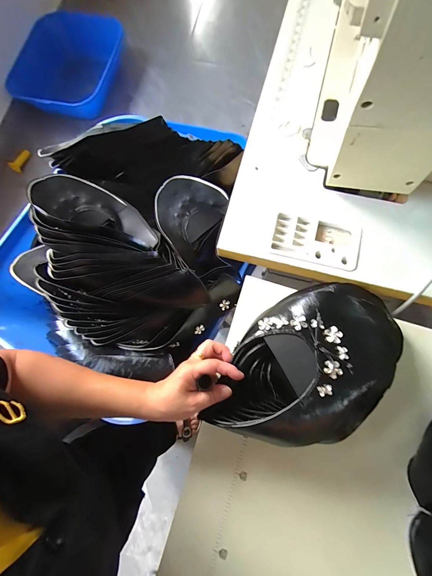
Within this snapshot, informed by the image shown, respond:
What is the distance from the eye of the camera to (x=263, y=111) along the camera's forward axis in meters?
0.494

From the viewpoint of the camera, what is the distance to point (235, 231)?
451 millimetres

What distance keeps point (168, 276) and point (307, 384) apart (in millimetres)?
251

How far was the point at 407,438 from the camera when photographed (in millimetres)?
384

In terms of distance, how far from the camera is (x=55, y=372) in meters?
0.336

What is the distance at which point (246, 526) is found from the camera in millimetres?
372

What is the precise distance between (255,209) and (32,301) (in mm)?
568

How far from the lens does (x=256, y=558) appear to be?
36.0 centimetres

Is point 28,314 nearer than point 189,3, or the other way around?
point 28,314

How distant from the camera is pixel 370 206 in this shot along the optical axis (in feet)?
1.489

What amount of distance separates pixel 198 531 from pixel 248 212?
0.487m

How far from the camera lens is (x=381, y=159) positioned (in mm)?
372

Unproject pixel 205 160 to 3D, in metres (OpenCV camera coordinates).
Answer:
(-0.020, -0.255, 0.527)

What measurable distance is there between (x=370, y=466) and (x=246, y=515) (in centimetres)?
19.2

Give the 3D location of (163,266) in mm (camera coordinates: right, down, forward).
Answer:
(-85, -35, 423)

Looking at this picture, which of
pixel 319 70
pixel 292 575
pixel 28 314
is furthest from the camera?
pixel 28 314

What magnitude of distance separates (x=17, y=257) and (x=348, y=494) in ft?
2.397

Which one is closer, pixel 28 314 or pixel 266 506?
pixel 266 506

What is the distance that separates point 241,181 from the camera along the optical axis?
0.467 m

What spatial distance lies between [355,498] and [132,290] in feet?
1.463

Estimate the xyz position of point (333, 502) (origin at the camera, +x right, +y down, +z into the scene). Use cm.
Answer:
(16.8, 30.5, 37.4)

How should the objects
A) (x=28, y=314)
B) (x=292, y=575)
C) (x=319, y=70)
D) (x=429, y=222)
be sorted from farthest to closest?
(x=28, y=314) > (x=319, y=70) > (x=429, y=222) > (x=292, y=575)

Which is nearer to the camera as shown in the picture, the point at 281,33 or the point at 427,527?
the point at 427,527
